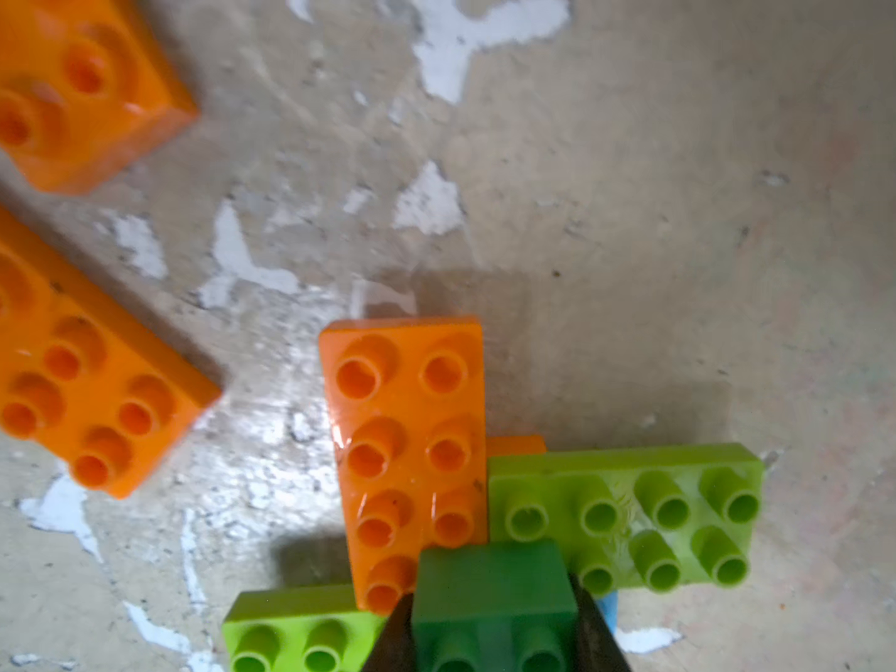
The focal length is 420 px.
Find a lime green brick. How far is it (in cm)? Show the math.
Pixel: (648, 516)
Opposite edges: (490, 529), (758, 515)
Size in pixels = sqrt((758 - 490)^2 + (529 - 515)^2) = 268 px
Physical size: about 6.1 cm
Depth = focal length * physical size / size in pixels = 420 * 6.1 / 268 = 9.6 cm
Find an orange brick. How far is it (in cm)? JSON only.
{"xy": [7, 325], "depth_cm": 8.5}
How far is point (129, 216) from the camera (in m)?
0.090
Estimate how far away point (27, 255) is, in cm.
8.5
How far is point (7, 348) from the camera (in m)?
0.087
